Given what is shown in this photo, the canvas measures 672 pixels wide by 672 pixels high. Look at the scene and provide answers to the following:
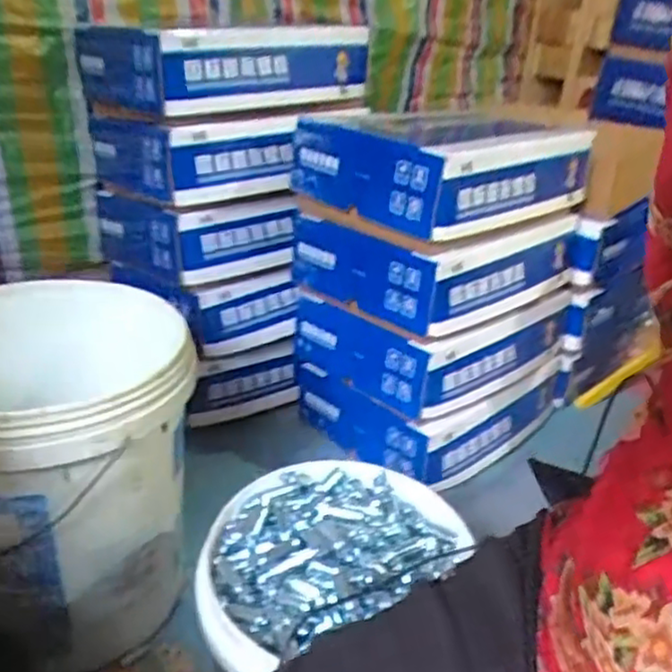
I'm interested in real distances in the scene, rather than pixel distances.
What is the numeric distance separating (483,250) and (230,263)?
0.406 meters

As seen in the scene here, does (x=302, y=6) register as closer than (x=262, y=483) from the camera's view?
No

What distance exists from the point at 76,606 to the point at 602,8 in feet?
5.153

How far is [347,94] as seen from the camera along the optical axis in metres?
1.081

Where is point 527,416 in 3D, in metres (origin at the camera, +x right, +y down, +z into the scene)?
(0.335, 0.140, 1.193)

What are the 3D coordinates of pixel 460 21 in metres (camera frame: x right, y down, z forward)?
(0.262, -0.657, 1.428)

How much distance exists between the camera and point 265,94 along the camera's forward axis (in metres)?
1.014

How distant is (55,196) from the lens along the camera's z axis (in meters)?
1.238

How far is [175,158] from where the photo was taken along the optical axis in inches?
39.98

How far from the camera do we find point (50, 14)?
1.093 metres

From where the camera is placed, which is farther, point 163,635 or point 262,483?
point 163,635

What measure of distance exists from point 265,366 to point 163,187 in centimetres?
36.1

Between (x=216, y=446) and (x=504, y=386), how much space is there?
1.646ft

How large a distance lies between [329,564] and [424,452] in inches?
16.60

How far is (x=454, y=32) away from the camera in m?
1.437

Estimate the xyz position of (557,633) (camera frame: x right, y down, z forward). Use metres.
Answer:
(0.100, 0.134, 0.308)

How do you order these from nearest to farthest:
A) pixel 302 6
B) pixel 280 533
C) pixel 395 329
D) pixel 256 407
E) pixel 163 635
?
pixel 280 533 → pixel 163 635 → pixel 395 329 → pixel 302 6 → pixel 256 407

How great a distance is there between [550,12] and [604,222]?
2.272 ft

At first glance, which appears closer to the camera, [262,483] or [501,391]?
[262,483]

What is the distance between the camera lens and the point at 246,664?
55.9 cm

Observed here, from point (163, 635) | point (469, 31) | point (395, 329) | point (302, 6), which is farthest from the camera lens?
point (469, 31)

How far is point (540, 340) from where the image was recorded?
1.155 metres

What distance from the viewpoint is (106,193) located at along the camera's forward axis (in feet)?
4.036
